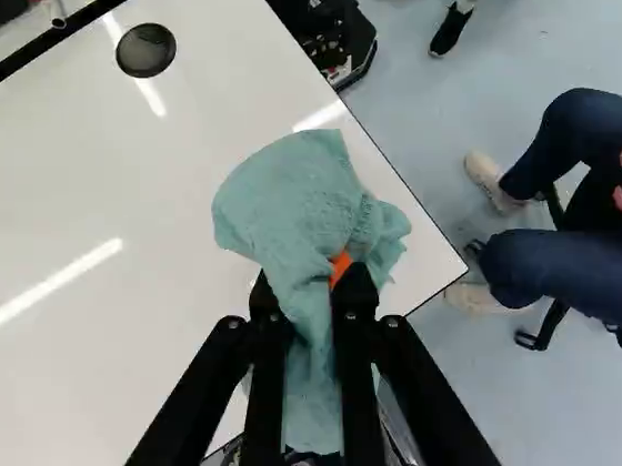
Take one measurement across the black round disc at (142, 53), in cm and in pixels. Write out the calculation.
True size ~ 8.9 cm
Endpoints: (124, 72), (167, 29)
Size in the image = sqrt((167 - 124)**2 + (72 - 29)**2) = 61 px
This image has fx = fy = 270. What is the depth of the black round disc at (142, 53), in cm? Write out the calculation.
Distance from the camera = focal length * true size / size in the image = 270 * 8.9 / 61 = 39.4 cm
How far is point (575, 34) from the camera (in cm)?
123.7
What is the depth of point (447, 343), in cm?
104.0
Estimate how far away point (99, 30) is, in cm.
39.2
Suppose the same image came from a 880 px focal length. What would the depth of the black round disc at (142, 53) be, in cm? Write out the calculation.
Distance from the camera = focal length * true size / size in the image = 880 * 8.9 / 61 = 128.4 cm
